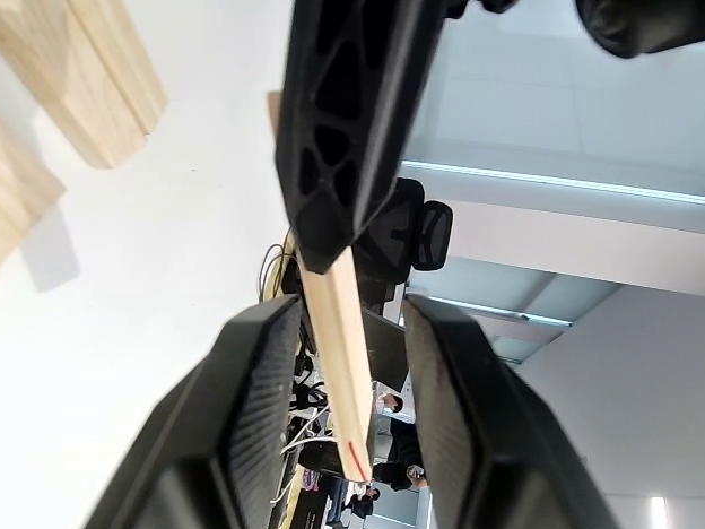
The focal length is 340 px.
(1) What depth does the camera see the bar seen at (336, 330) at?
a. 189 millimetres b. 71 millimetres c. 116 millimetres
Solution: c. 116 millimetres
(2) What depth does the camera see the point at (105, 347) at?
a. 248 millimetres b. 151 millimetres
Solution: a. 248 millimetres
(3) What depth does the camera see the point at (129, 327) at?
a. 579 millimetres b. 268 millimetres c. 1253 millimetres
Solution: b. 268 millimetres
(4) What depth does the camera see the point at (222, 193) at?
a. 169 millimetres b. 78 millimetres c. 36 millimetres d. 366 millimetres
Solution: d. 366 millimetres
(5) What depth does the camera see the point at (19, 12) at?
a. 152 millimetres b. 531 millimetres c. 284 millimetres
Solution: a. 152 millimetres
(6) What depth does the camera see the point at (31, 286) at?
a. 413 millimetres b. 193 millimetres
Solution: b. 193 millimetres
